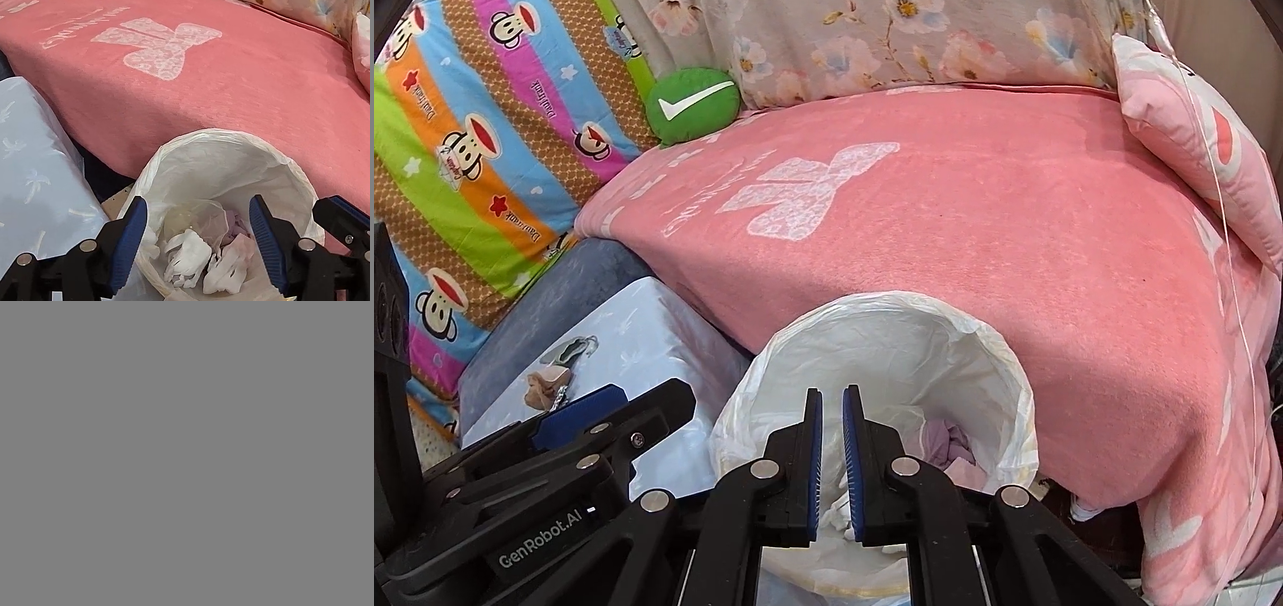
Which is at a greater distance from the camera, the spot at pixel <107, 288> or the lined bin at <231, 157>?
A) the lined bin at <231, 157> B) the spot at pixel <107, 288>
Answer: A
Which is at a greater distance from the camera, the spot at pixel <125, 271> or the pink blanket-covered sofa at <231, 89>?
A) the pink blanket-covered sofa at <231, 89> B) the spot at pixel <125, 271>
Answer: A
Which is at a greater distance from the camera, the spot at pixel <89, 218> or the spot at pixel <283, 144>?
A) the spot at pixel <283, 144> B) the spot at pixel <89, 218>
Answer: A
